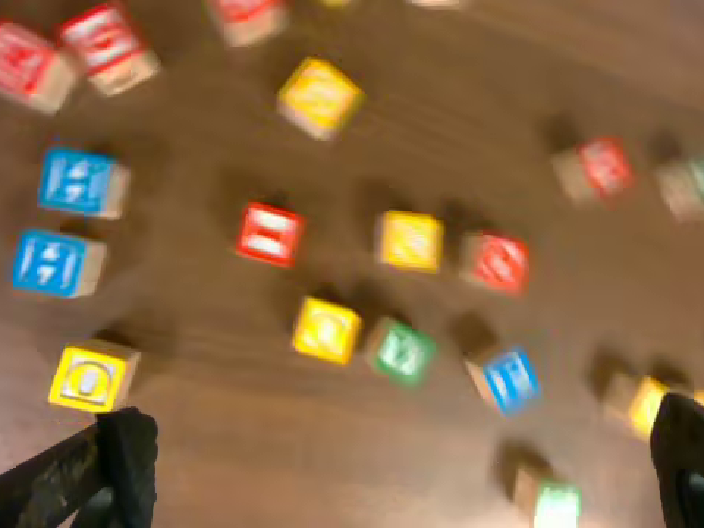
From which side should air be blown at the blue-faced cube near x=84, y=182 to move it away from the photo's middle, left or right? Right
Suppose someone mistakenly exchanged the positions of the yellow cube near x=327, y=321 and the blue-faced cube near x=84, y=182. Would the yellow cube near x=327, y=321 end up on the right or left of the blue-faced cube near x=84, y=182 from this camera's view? Left
